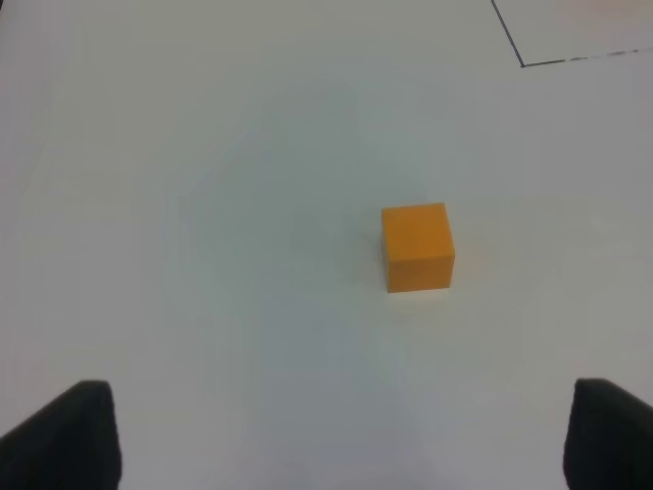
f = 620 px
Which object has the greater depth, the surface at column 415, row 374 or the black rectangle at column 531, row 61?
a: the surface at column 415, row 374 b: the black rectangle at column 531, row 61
b
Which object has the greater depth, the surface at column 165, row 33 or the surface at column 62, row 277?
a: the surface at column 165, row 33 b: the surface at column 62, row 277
a
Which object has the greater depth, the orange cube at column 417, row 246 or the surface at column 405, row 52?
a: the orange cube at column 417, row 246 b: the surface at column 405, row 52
b
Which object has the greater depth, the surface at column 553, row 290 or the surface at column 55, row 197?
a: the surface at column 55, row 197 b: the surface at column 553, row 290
a
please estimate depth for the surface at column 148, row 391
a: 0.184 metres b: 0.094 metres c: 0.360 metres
c
